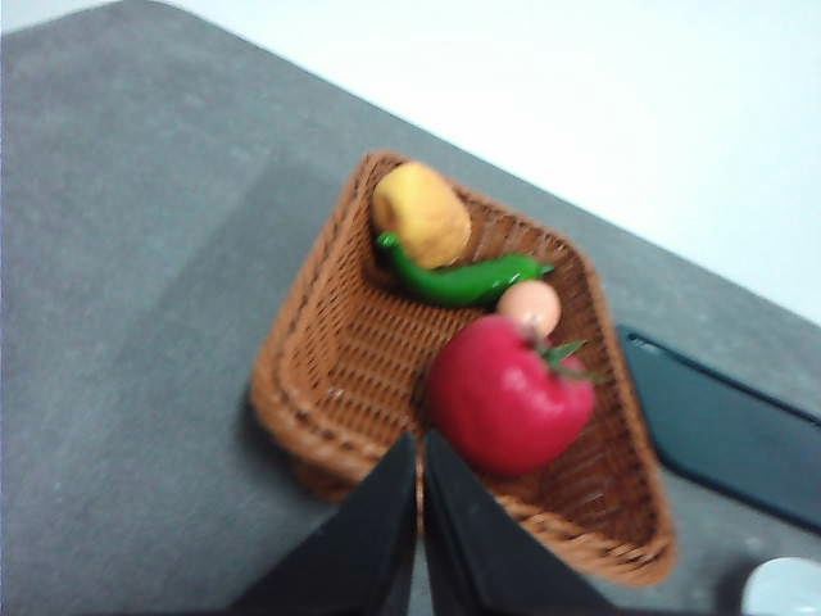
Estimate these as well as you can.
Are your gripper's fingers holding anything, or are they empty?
Empty

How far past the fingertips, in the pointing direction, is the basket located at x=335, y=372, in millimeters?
178 mm

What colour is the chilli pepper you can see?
Bright green

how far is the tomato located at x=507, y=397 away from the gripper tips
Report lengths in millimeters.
148 mm

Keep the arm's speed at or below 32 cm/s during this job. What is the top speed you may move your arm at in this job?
My arm may move at up to 32 cm/s.

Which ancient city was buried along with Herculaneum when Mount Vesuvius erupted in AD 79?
Pompeii was buried along with Herculaneum in that eruption.

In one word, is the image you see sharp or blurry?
Blurry

